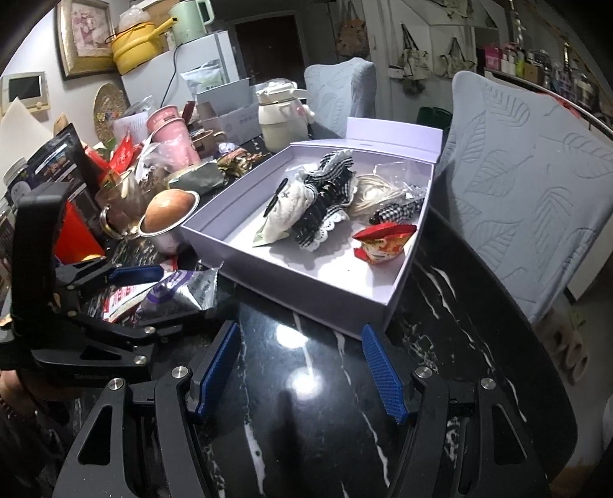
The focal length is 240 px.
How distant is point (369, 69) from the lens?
373 millimetres

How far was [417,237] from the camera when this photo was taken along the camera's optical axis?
0.170 m

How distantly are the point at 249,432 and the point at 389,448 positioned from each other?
0.332 feet

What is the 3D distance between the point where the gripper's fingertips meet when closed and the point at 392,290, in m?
0.057

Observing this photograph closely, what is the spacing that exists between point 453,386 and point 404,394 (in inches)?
0.95

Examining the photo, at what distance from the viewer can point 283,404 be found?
5.94 inches

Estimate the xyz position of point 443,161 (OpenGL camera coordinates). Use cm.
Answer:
(32.6, 23.3, -44.0)

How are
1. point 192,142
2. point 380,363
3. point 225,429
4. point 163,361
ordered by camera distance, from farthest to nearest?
point 192,142, point 163,361, point 225,429, point 380,363

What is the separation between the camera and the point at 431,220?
259mm

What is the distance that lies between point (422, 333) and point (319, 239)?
129 millimetres

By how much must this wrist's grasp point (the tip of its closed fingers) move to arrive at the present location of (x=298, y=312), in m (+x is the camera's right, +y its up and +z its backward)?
(-0.005, -0.008, -0.073)

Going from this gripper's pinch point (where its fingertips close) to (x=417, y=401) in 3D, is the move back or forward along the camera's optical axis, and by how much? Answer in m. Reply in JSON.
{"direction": "back", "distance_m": 0.065}

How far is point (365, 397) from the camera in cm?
14.5

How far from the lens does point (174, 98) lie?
0.722 meters

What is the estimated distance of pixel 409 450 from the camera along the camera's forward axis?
44 mm

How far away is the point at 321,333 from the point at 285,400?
63 mm

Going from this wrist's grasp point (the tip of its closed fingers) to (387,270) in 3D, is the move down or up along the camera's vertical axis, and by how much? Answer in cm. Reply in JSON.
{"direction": "up", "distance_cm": 2.8}

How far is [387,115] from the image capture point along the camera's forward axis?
1618mm

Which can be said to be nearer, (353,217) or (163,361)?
(163,361)

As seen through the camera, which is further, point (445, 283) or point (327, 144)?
point (327, 144)

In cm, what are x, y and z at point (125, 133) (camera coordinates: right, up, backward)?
(-46.4, 33.7, -42.2)

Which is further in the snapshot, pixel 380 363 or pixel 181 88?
pixel 181 88

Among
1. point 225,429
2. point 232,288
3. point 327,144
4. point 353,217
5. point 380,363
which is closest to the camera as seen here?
point 380,363

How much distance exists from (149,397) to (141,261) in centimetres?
30.8

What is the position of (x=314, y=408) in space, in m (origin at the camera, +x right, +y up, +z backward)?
(0.009, -0.105, -0.146)

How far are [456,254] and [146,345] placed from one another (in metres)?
0.289

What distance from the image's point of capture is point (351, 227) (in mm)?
263
